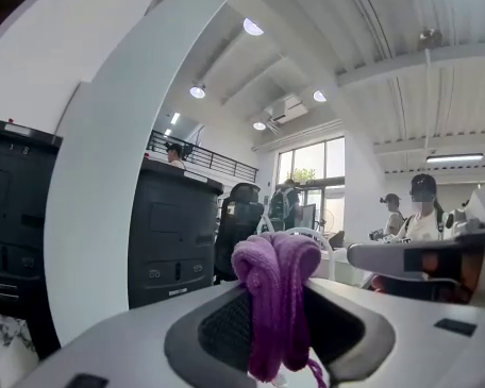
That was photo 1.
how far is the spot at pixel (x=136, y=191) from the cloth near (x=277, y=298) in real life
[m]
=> 0.71 m
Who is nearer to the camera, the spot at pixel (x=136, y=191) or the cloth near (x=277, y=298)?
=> the cloth near (x=277, y=298)
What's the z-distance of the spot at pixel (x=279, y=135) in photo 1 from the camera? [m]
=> 6.31 m
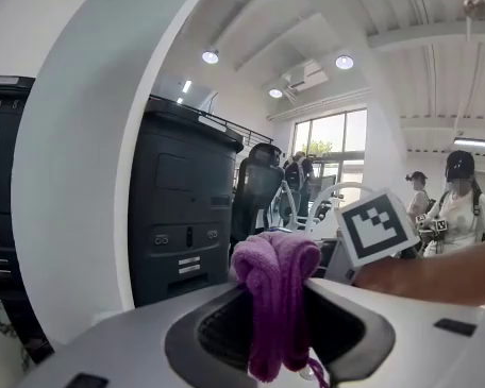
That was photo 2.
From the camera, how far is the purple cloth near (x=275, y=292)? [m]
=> 0.08 m
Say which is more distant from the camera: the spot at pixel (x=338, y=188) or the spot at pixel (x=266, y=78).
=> the spot at pixel (x=266, y=78)
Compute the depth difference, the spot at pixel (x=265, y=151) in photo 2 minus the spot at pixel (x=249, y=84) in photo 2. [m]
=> -4.67 m
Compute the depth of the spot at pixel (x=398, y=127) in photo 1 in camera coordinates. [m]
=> 1.84 m
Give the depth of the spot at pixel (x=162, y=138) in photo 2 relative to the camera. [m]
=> 0.54 m
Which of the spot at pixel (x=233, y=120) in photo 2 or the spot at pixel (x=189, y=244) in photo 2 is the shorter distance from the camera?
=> the spot at pixel (x=189, y=244) in photo 2
